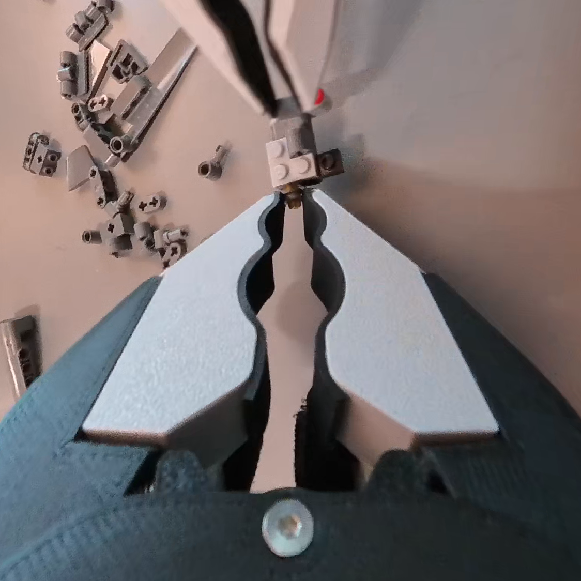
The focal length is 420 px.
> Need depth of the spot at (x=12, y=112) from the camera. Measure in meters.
0.252 meters
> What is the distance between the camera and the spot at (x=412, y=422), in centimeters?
6.8 centimeters
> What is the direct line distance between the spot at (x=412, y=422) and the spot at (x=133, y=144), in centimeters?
18.8 centimeters
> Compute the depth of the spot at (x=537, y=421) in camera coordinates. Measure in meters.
0.068 meters
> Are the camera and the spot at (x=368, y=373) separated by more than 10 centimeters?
no
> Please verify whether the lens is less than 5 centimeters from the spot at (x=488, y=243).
no
